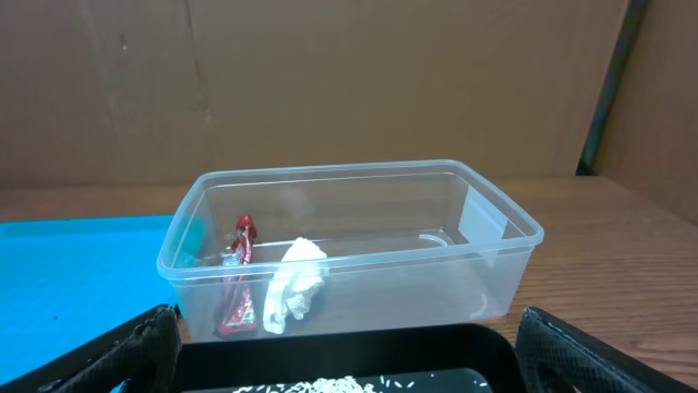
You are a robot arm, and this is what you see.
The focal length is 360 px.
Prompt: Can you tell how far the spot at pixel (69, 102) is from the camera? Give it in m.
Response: Approximately 0.547 metres

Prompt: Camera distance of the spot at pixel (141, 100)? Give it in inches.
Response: Approximately 21.9 inches

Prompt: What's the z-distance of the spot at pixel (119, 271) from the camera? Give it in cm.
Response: Approximately 40.0 centimetres

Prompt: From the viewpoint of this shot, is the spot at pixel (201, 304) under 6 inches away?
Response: No

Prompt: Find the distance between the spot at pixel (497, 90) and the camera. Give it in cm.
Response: Approximately 60.1 centimetres

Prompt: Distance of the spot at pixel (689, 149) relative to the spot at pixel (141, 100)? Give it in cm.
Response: Approximately 84.0 centimetres

